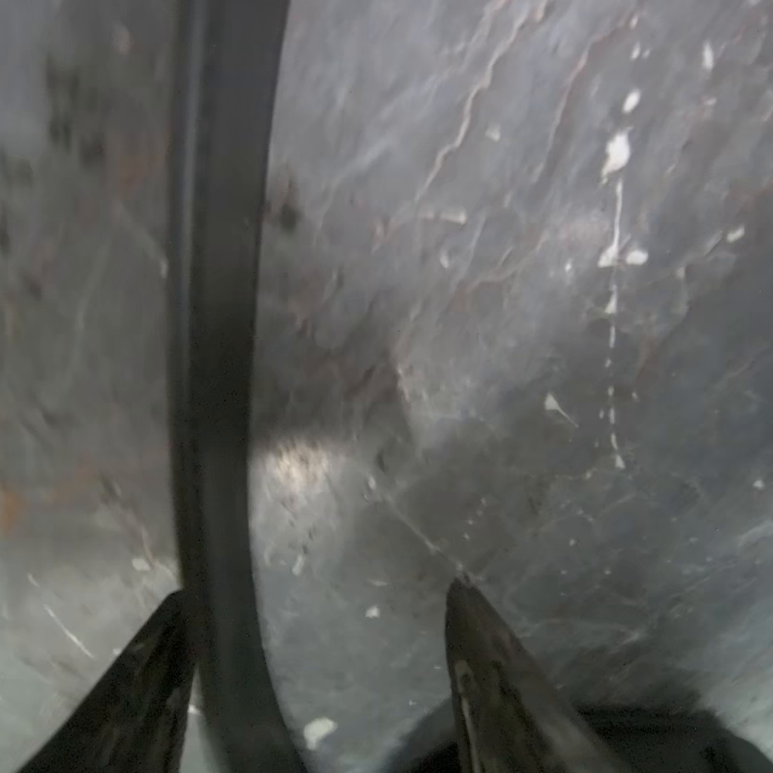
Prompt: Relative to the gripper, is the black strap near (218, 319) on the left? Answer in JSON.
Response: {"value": true}

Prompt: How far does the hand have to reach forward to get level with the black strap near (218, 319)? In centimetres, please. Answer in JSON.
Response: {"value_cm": 1.7}

